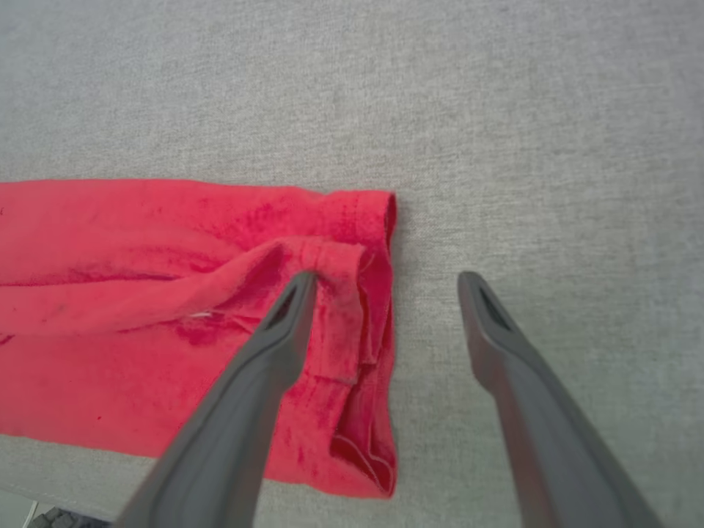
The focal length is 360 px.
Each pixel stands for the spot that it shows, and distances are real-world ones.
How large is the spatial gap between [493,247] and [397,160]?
0.053 meters

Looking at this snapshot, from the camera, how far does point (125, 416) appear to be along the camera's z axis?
0.576ft

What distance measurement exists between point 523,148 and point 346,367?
0.108m

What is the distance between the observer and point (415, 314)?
13.9 cm

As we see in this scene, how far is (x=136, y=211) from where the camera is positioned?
0.602 feet

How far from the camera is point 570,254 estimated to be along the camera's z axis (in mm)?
123

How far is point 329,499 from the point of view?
14.4 cm

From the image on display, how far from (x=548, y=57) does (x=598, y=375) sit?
0.410 feet

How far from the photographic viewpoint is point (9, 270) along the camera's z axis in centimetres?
20.6

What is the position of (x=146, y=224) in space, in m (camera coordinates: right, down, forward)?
(-0.099, -0.019, 0.179)

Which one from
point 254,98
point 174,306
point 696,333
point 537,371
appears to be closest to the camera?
point 537,371

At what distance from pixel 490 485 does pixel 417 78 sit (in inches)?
6.50

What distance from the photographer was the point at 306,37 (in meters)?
0.178

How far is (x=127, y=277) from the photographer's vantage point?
179mm

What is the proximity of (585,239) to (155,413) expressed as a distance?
0.196m

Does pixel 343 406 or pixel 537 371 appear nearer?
pixel 537 371

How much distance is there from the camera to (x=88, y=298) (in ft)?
0.585

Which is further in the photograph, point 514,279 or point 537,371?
point 514,279

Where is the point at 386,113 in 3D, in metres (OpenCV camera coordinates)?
(0.015, -0.066, 0.154)

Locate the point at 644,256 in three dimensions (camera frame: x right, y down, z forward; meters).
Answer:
(0.102, -0.003, 0.115)

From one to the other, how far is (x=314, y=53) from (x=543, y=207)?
12.9 cm

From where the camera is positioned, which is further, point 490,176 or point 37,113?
point 37,113

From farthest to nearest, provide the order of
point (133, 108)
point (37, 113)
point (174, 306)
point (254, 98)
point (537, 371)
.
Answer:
1. point (37, 113)
2. point (133, 108)
3. point (254, 98)
4. point (174, 306)
5. point (537, 371)
